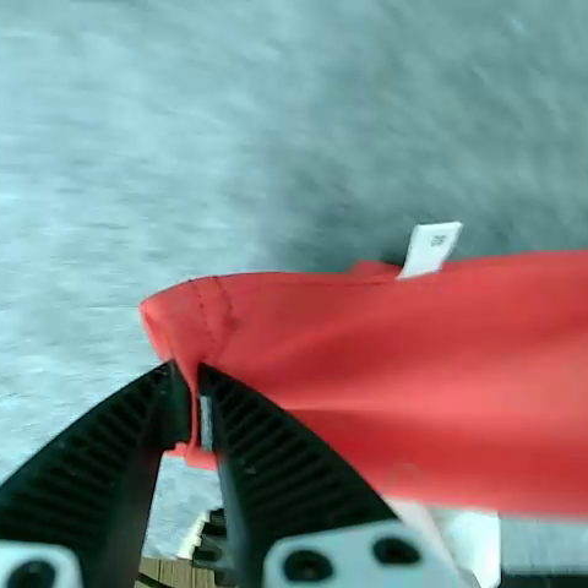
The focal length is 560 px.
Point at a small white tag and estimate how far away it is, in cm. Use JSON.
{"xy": [434, 249], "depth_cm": 18.4}
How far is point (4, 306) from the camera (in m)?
0.194
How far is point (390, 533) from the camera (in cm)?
7.7
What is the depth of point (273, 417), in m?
0.109
